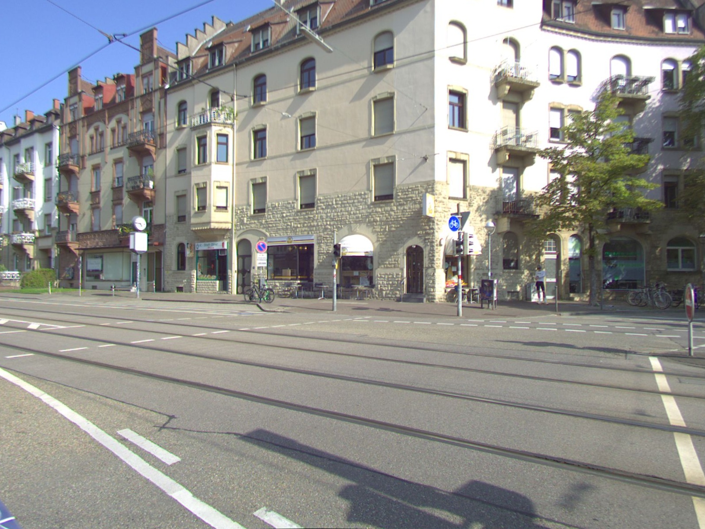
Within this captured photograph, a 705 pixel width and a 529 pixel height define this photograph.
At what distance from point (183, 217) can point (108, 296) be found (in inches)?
305

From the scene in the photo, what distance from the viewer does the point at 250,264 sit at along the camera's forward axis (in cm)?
2774

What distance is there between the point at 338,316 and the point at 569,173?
13492 mm

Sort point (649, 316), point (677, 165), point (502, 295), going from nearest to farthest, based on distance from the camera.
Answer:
point (649, 316), point (502, 295), point (677, 165)

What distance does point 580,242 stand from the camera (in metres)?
26.3

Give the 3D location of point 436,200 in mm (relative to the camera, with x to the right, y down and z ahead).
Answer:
(4079, -3032, 21947)

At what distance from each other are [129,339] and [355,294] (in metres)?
15.2

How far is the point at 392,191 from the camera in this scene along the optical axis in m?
23.2

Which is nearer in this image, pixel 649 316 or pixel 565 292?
pixel 649 316

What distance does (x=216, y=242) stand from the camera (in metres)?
29.5

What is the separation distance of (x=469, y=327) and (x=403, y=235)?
33.4ft

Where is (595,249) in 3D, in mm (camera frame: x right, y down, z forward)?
(11457, -679, 21823)

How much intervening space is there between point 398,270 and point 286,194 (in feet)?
28.4

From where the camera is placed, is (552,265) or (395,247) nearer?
(395,247)

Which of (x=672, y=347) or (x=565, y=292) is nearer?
(x=672, y=347)

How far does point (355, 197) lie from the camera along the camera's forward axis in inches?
951

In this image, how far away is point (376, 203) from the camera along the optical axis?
76.9ft

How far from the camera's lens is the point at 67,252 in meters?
39.6

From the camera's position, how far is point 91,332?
10.9 metres

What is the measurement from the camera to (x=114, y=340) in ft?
31.3

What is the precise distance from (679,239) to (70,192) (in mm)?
49022

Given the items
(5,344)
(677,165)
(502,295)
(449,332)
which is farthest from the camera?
(677,165)

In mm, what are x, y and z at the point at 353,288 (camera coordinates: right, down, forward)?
(5, 1296, 23949)
